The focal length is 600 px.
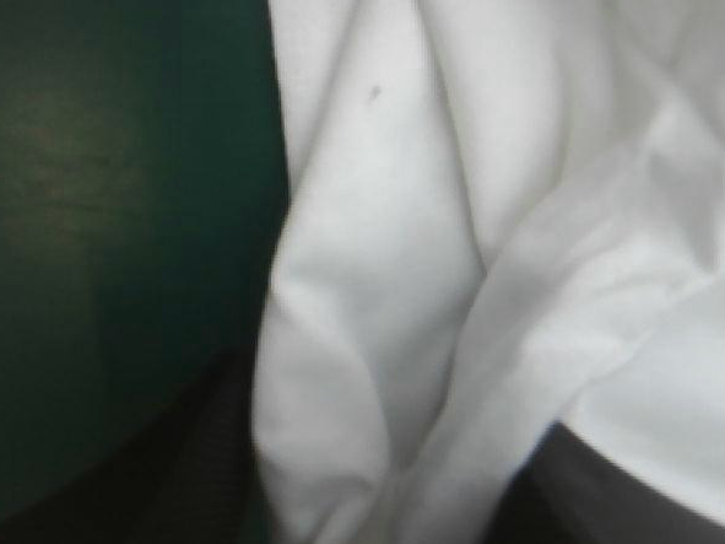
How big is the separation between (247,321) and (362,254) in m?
0.026

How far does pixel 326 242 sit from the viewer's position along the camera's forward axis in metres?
0.106

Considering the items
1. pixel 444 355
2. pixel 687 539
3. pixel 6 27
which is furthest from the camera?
pixel 444 355

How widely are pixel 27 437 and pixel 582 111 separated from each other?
0.408 ft

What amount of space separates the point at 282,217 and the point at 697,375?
0.288 feet

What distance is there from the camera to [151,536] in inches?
2.55

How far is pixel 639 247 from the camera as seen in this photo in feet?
0.370

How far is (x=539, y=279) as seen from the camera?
0.367ft

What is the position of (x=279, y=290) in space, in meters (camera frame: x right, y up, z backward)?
(-0.014, -0.003, -0.105)

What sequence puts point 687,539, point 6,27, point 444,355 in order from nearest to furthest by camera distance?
point 687,539 → point 6,27 → point 444,355

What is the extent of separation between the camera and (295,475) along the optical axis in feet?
0.344

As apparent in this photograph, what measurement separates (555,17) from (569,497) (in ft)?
0.259

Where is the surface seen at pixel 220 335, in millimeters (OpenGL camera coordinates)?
(-27, -12, -117)

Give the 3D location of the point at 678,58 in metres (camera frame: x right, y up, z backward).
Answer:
(0.057, 0.039, -0.109)

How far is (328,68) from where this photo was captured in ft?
0.340

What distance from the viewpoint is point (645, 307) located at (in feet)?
0.380

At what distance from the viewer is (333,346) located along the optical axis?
0.110 metres

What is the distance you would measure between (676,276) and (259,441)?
82 mm

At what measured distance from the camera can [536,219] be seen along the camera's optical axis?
112mm

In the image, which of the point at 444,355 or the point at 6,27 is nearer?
the point at 6,27

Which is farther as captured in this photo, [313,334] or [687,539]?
[313,334]

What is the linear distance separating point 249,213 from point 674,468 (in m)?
0.099

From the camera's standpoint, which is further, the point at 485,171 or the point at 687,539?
the point at 485,171
